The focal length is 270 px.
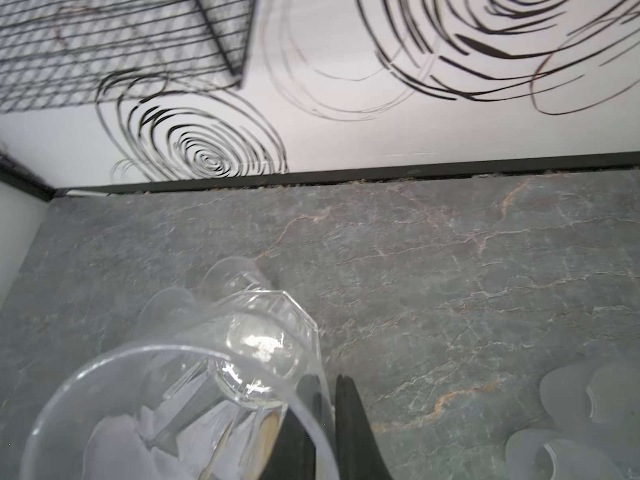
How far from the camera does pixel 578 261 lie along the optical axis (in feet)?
1.124

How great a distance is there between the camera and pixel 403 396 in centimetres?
33.0

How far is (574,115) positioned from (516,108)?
0.255 feet

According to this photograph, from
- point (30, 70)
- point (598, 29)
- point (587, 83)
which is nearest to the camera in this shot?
point (598, 29)

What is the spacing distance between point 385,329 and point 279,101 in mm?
332

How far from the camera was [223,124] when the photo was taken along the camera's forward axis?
43.1 cm

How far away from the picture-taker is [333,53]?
0.316 metres

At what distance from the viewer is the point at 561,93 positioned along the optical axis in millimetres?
325

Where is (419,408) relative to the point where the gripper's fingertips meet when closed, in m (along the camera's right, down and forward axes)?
(0.119, 0.140, 0.228)

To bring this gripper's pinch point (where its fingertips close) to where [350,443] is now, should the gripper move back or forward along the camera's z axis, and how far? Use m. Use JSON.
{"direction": "back", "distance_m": 0.031}

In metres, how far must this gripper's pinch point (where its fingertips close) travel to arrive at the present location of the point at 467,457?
0.315

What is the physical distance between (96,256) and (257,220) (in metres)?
0.319

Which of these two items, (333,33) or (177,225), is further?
(177,225)

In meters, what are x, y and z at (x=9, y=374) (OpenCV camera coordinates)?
(-0.520, 0.211, 0.454)

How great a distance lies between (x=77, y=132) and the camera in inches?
18.82

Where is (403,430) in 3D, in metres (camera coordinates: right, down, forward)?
(0.099, 0.211, 0.318)

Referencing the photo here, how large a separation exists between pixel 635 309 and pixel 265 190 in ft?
1.714

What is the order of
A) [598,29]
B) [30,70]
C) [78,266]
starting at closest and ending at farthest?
[598,29], [30,70], [78,266]

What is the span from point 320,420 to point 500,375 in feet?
1.107

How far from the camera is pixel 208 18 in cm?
29.6

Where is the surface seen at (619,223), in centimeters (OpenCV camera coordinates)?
(39.2, -2.1, 34.8)

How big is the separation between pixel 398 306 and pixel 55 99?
59.8cm

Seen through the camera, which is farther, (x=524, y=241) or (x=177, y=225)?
(x=177, y=225)

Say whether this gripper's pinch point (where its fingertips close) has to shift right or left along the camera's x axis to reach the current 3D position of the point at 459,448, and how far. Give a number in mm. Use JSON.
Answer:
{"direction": "right", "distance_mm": 157}

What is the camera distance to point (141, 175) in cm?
56.3

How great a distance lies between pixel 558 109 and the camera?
0.345 m
